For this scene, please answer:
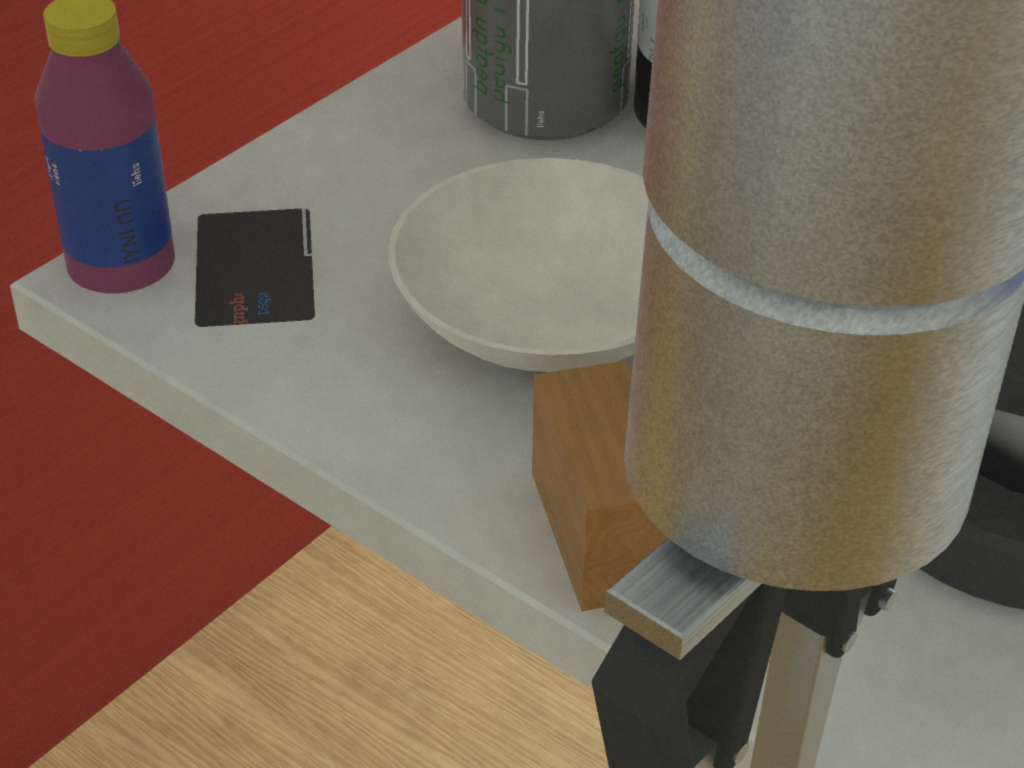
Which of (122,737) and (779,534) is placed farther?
(122,737)

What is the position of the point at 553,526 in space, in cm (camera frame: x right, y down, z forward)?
(1.6, 5.6, 71.9)

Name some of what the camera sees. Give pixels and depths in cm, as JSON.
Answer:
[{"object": "card", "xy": [254, 268], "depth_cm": 84.8}, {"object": "bottle", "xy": [102, 152], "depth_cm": 78.4}]

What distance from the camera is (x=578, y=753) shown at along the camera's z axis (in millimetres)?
1607

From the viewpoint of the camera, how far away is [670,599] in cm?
29.4

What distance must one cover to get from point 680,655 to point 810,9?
110 millimetres

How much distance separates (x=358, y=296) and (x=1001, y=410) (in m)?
0.30

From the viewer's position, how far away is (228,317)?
2.693ft

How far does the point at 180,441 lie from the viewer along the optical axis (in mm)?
1561

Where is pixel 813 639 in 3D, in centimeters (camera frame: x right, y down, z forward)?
(5.9, 5.0, 35.5)

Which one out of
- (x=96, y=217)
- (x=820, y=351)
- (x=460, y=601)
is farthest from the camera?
(x=96, y=217)

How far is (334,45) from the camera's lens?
4.907 feet

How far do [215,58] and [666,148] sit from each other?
117.6 centimetres

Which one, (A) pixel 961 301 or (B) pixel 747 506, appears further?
(B) pixel 747 506

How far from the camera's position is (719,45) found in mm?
240

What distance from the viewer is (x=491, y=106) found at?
0.93 m

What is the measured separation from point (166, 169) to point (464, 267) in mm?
623

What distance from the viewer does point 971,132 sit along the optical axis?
0.775 feet
